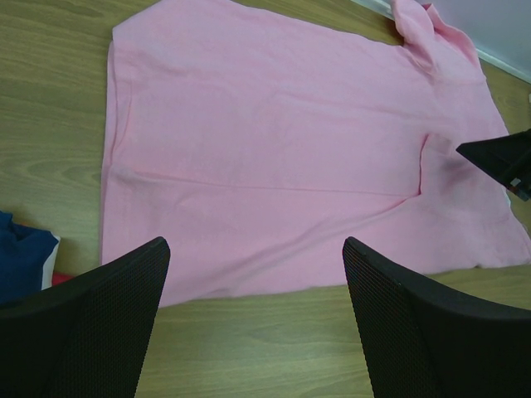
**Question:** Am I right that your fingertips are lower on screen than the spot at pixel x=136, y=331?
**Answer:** No.

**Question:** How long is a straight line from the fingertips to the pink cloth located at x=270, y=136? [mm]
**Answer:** Roughly 248 millimetres.

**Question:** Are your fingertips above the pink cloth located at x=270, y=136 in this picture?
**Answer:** No.

